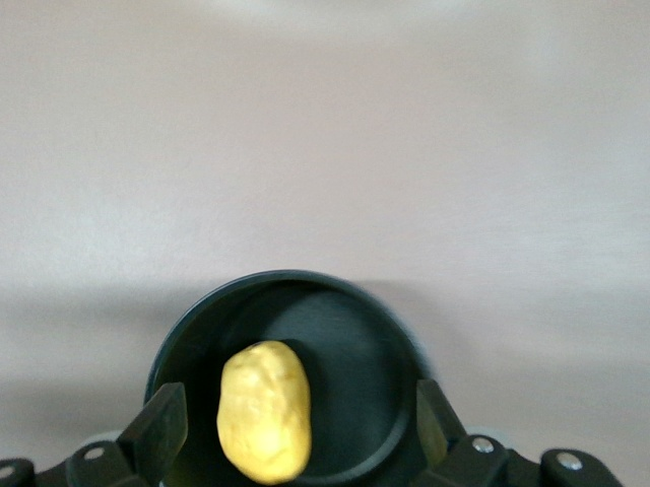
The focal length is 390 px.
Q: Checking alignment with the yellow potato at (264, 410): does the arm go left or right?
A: Left
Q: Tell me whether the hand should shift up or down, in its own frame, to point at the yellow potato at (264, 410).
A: Down
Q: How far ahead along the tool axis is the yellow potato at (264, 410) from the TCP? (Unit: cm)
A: 6.7 cm
